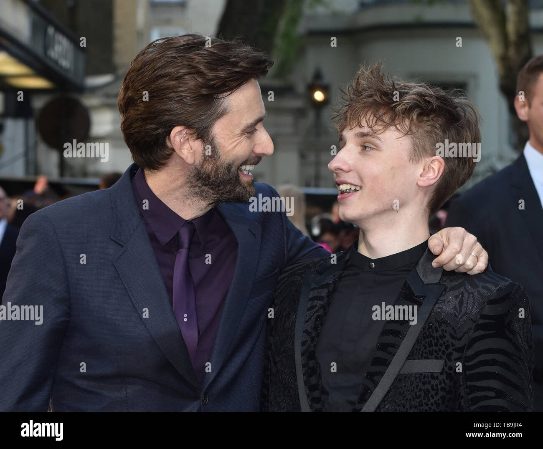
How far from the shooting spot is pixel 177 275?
9.10 ft

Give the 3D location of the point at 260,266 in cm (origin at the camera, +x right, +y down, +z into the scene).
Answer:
(-5, 19, 301)

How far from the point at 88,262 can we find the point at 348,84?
1.42m

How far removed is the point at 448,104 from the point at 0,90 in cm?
1817

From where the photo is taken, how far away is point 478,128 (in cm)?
297

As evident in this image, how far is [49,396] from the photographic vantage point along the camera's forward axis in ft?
8.51

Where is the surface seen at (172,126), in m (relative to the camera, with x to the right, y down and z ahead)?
(-0.45, -0.44, 3.04)

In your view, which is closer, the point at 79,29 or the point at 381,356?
the point at 381,356

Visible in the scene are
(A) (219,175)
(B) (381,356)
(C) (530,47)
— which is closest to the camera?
(B) (381,356)

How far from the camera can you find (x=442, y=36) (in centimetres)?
2158

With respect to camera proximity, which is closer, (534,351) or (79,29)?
(534,351)

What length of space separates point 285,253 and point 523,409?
4.17 feet

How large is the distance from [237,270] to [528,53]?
10061mm

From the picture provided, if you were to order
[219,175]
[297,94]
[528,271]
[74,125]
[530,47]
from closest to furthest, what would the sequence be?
[219,175] < [528,271] < [74,125] < [530,47] < [297,94]

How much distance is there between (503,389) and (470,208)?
1.77 m

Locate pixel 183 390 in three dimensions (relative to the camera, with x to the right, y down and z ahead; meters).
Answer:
(-0.35, 0.65, 2.64)

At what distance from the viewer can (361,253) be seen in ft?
9.34

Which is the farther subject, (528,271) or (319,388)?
(528,271)

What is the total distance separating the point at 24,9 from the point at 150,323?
35.4 feet

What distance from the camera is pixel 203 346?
2.74 metres

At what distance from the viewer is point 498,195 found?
3932 mm

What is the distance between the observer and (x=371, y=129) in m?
2.76

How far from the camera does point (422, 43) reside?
21.7 metres
